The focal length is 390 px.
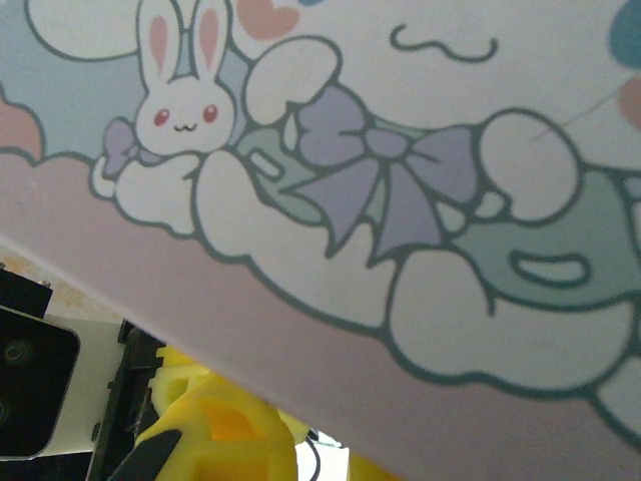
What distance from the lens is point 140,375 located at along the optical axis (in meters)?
0.15

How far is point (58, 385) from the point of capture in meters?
0.13

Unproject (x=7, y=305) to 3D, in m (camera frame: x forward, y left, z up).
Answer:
(0.127, 0.104, -0.022)

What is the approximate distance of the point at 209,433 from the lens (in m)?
0.06

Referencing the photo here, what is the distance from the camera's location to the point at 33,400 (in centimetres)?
12.6

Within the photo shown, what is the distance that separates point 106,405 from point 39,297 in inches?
1.88

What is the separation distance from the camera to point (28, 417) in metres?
0.12

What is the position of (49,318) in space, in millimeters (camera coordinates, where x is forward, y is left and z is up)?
(140, 100, -29)

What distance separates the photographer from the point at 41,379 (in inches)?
5.08

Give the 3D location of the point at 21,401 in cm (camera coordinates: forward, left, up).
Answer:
(12.3, 9.6, -5.2)

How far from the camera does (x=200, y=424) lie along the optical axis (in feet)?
0.21

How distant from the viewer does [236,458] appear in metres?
0.06

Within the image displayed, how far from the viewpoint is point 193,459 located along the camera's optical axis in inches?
2.22
